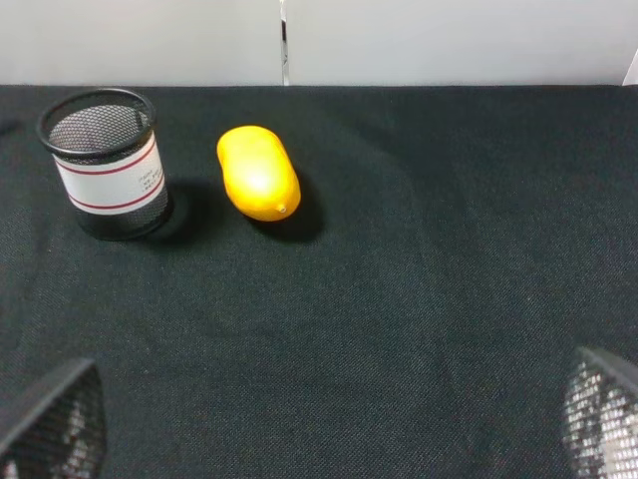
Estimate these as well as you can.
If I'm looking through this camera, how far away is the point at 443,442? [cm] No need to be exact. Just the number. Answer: 39
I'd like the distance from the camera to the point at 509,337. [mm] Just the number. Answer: 449
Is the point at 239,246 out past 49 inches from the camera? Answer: no
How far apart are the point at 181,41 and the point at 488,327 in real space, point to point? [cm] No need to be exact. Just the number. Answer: 45
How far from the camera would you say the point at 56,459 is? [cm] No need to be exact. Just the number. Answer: 10
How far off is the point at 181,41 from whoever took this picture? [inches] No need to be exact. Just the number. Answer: 26
